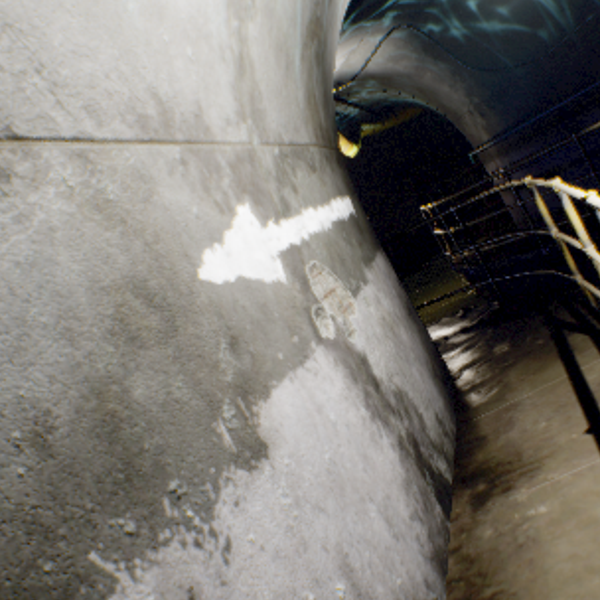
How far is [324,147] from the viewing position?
15.5 feet

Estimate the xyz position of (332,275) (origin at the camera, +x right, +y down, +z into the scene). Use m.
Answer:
(0.20, -0.13, 3.58)

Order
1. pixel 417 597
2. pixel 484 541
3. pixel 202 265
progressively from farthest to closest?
pixel 484 541 → pixel 417 597 → pixel 202 265

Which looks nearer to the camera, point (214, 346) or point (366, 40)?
point (214, 346)

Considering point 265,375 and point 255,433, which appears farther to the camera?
point 265,375

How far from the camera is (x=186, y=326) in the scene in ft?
6.56

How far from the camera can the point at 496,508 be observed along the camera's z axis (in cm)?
321

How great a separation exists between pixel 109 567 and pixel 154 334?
0.67 metres

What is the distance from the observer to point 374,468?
280 centimetres

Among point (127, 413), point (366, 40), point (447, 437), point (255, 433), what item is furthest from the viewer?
point (366, 40)

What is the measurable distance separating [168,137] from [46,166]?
727mm

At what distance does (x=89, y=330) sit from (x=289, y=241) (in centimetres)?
167

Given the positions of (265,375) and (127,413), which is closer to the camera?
(127,413)

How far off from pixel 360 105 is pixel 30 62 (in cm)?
1383

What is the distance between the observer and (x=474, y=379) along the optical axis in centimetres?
521

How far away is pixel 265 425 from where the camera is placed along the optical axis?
2152 millimetres

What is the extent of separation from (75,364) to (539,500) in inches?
96.3

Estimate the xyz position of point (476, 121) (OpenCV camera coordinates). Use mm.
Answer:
(2962, -2946, 10207)

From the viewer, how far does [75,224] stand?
172 cm

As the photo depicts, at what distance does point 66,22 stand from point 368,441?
199 centimetres

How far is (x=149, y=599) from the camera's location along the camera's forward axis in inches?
54.5

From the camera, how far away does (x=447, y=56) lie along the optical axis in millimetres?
9356

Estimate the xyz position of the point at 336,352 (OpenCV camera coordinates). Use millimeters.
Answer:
(194, 259, 3077)
